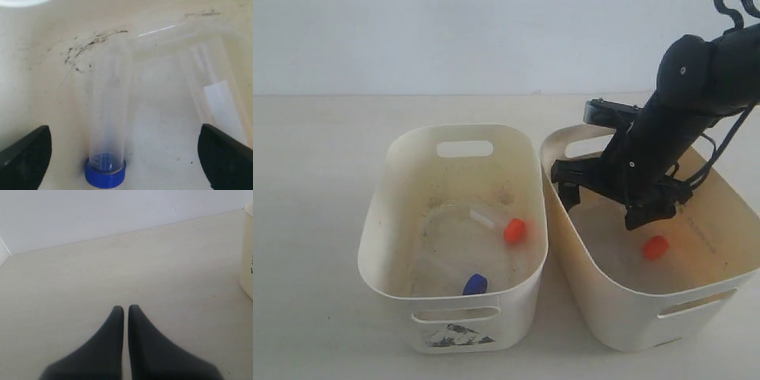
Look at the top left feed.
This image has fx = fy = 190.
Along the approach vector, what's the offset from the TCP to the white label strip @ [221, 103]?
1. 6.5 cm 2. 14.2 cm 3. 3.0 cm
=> 3
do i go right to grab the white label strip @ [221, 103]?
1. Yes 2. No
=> 1
